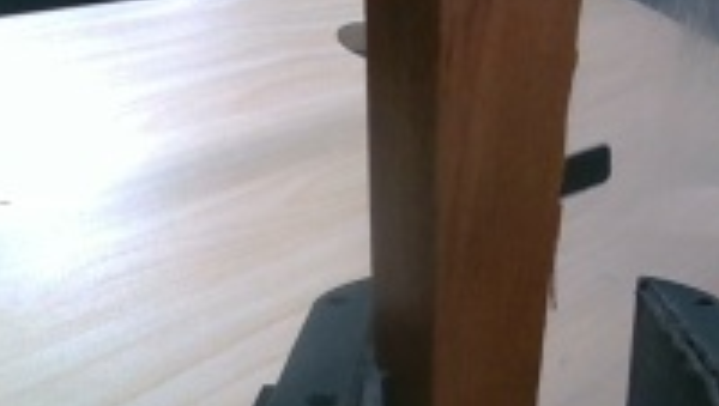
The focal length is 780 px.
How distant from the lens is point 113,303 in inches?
10.04

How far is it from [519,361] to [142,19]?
384 millimetres

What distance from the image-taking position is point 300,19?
1.492 feet

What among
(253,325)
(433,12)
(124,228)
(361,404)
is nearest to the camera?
(433,12)

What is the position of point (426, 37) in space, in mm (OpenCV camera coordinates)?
(5, -12, 57)

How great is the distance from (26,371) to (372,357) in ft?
0.58

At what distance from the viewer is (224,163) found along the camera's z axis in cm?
32.9

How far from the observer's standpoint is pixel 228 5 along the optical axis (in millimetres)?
452

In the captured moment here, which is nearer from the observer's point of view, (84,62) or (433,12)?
(433,12)

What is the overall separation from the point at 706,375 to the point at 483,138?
0.124ft

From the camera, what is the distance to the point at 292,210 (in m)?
0.31

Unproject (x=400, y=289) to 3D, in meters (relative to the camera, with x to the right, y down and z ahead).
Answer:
(0.004, 0.008, 0.070)

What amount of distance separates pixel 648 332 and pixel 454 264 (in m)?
0.04

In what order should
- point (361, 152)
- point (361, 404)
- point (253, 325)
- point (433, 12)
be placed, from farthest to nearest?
point (361, 152)
point (253, 325)
point (361, 404)
point (433, 12)

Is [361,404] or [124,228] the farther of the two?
[124,228]

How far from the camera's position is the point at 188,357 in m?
0.24

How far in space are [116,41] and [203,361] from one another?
0.21 metres

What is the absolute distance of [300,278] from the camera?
0.917ft

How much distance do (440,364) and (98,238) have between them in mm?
232

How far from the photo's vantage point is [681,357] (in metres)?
0.08

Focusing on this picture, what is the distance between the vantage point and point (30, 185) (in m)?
0.30

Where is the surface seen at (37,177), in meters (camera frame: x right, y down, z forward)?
(-0.117, -0.008, 0.302)

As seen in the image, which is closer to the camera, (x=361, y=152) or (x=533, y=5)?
(x=533, y=5)
